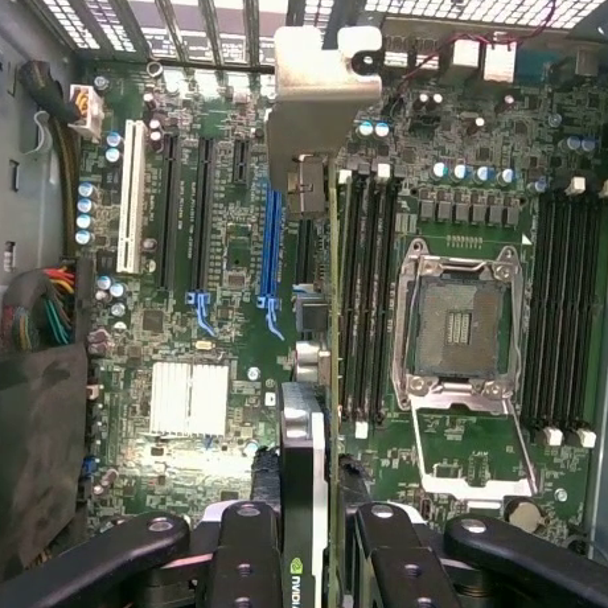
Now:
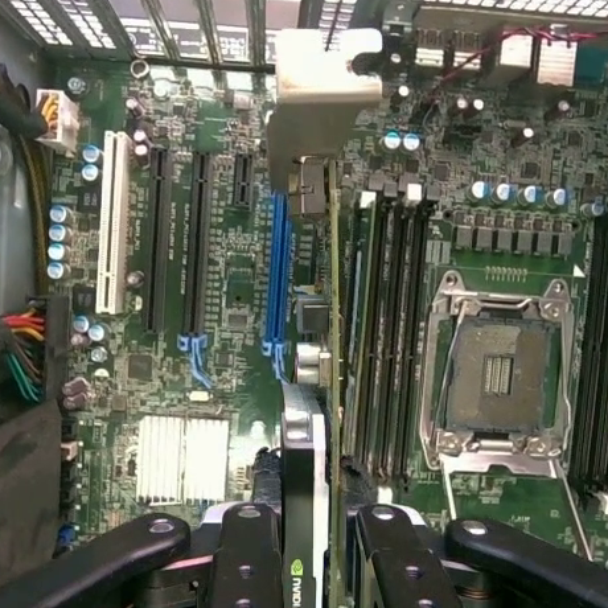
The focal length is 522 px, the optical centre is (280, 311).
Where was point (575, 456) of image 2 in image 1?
[526, 397]
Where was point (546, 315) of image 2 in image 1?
[498, 276]
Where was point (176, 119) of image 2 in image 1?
[185, 111]
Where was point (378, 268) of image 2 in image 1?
[355, 236]
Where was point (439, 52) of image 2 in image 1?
[404, 55]
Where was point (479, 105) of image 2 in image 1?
[438, 98]
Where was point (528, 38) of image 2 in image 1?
[475, 43]
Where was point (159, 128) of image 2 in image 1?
[170, 119]
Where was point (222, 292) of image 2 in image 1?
[223, 257]
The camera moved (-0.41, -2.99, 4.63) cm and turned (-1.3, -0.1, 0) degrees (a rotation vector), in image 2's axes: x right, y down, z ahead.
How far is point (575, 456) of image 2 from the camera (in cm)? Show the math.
In image 1: (526, 397)
Lens distortion: small
Without the rotation = (526, 397) rotated by (1.3, 0.1, 0) degrees = (526, 385)
Disparity in y = 385 - 456 = -71 px
Pixels from centre = 385 - 311 = 74 px
Depth = (focal length · move down - pixels from centre · move ahead) / disparity = (522 · (-2.99) - 74 · 4.63) / (-71) = (-1560.78 - 342.62) / (-71) = -1903.4 / (-71) = 26.8 cm
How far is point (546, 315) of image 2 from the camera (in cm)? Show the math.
In image 1: (498, 276)
Lens distortion: small
Without the rotation = (498, 276) rotated by (1.3, 0.1, 0) degrees = (499, 264)
Disparity in y = 264 - 315 = -51 px
Pixels from centre = 264 - 311 = -47 px
Depth = (focal length · move down - pixels from centre · move ahead) / disparity = (522 · (-2.99) - (-47) · 4.63) / (-51) = (-1560.78 - (-217.61)) / (-51) = -1343.17 / (-51) = 26.3 cm
